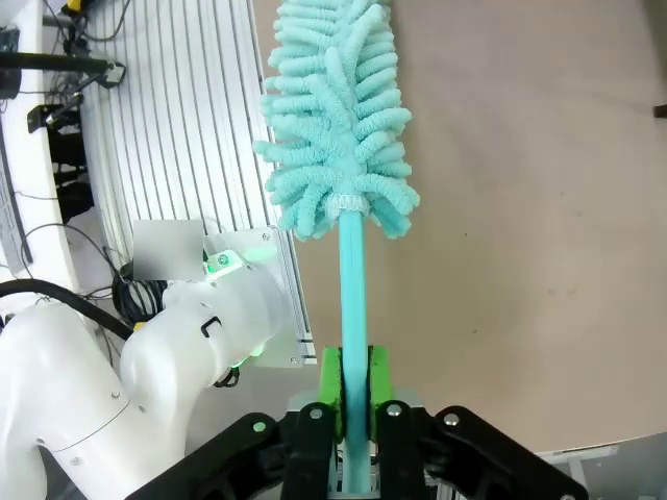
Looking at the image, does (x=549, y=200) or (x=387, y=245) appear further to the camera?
(x=387, y=245)

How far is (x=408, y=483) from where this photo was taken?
0.248 ft

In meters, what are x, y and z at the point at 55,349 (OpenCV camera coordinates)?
(-0.243, 0.079, 0.261)

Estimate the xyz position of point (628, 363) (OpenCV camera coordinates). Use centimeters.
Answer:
(33.2, 11.7, 31.7)

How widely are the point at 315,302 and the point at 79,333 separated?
0.250 m

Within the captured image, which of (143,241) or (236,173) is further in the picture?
(143,241)

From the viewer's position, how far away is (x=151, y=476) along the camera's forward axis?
0.290 metres

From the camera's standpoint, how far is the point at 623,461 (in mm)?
1233

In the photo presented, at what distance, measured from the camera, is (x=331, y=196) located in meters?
0.138

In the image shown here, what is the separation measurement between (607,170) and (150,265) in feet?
2.338

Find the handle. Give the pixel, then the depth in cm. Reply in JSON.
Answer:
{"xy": [354, 302], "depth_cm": 13.3}

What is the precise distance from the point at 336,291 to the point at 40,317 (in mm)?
300

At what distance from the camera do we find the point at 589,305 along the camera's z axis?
12.55 inches

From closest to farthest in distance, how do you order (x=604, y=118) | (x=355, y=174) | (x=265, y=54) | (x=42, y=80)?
(x=355, y=174) < (x=604, y=118) < (x=265, y=54) < (x=42, y=80)

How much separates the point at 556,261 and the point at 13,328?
51.0 cm

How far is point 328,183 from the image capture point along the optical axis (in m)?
0.138

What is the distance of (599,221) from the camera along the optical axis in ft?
0.970

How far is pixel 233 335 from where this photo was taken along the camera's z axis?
47.4cm
